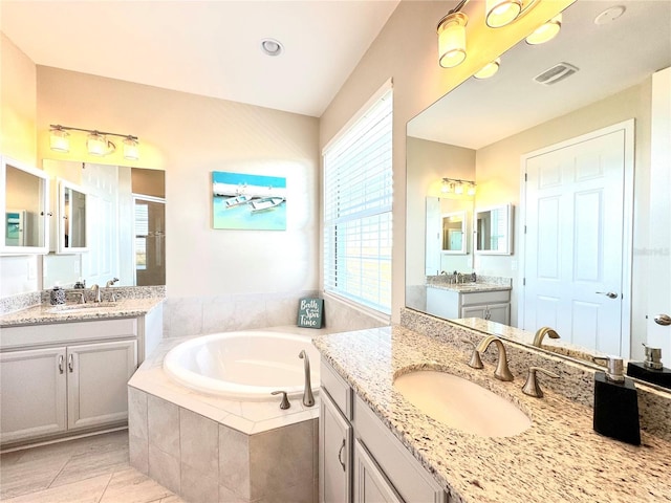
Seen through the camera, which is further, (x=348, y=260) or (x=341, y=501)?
(x=348, y=260)

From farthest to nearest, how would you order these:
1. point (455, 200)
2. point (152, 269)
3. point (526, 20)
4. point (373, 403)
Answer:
1. point (152, 269)
2. point (455, 200)
3. point (526, 20)
4. point (373, 403)

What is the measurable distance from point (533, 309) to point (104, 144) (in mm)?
3158

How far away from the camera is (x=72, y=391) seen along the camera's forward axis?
1.90m

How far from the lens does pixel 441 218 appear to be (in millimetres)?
1471

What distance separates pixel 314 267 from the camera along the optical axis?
10.2 feet

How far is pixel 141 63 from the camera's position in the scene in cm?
223

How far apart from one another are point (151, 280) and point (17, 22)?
192cm

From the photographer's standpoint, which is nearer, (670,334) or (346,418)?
(670,334)

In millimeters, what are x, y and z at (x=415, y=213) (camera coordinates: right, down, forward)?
(461, -220, 1646)

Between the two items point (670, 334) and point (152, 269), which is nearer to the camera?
point (670, 334)

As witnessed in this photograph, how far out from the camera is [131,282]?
2.50m

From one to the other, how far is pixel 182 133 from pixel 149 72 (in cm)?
49

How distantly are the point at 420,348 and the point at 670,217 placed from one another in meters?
0.89

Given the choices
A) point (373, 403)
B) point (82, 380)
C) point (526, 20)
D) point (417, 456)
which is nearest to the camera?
point (417, 456)

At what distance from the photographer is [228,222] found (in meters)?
2.77

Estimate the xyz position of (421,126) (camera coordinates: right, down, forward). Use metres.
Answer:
(0.47, -0.68, 1.54)

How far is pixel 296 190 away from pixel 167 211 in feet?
4.02

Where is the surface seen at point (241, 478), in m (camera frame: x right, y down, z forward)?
(-0.43, 1.04, 1.31)

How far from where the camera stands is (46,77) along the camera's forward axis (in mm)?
2270

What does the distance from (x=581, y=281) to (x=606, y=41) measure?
0.70m

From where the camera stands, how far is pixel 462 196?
1361 millimetres

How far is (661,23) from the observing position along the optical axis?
2.28 feet
